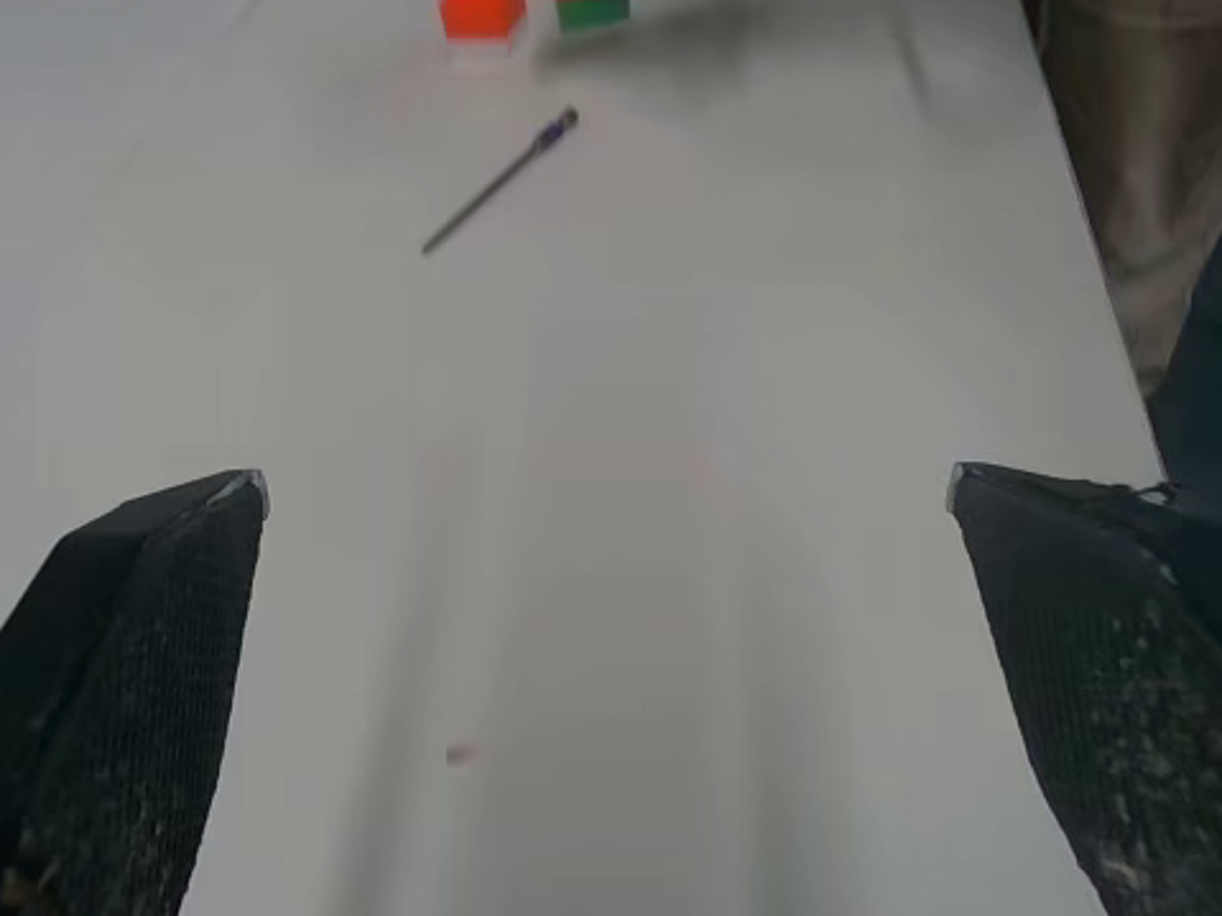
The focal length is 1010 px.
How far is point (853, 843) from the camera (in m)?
0.21
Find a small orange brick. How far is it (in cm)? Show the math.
Pixel: (483, 3)
Edge pixels: (440, 3), (526, 3)
Span in the image = 526 - 440 = 86 px
Real span ≈ 4.3 cm
Depth = focal length × real span / span in the image = 1010 × 4.3 / 86 = 50.5 cm
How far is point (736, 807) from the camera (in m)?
0.22
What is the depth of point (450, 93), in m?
0.47
